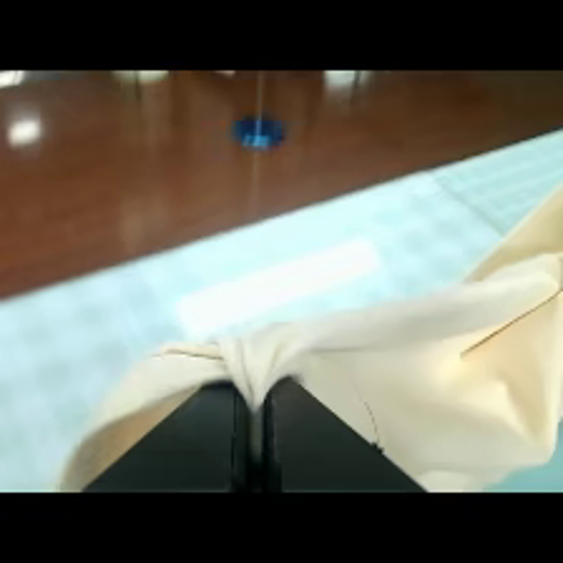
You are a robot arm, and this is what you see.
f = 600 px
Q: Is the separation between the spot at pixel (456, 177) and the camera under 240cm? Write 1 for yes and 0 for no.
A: 1
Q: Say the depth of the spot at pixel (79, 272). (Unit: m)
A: 0.910m
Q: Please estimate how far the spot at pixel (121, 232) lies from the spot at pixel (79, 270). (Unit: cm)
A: 10.7cm
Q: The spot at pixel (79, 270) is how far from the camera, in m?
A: 0.925m
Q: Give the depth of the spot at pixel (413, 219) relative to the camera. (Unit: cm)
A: 106.8cm
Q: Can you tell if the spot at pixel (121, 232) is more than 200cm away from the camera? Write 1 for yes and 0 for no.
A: 0
